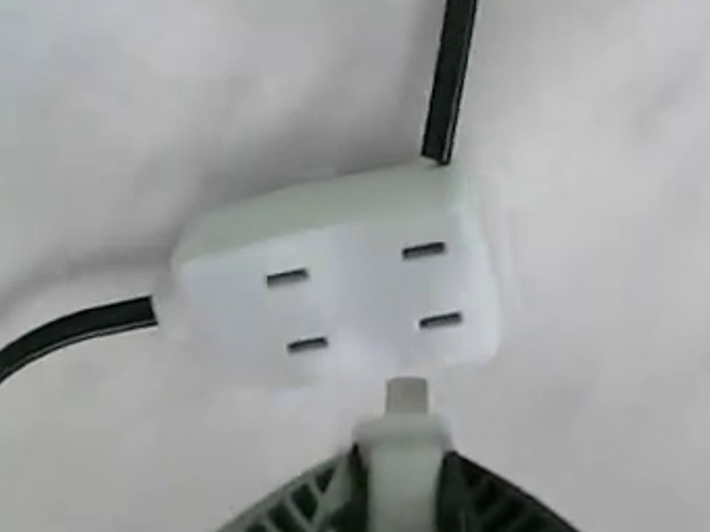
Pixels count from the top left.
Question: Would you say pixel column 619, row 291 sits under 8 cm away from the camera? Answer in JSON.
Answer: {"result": false}

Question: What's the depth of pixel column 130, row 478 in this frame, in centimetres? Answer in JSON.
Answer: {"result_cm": 20.3}

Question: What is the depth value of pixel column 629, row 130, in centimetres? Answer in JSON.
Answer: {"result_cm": 16.6}

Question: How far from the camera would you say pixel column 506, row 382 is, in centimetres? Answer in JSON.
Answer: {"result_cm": 18.7}

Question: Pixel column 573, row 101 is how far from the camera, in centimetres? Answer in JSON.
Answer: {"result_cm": 16.5}

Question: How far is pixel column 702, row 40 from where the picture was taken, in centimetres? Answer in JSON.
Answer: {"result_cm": 15.9}

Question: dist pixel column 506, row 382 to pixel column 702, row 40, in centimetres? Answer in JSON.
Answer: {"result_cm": 7.4}

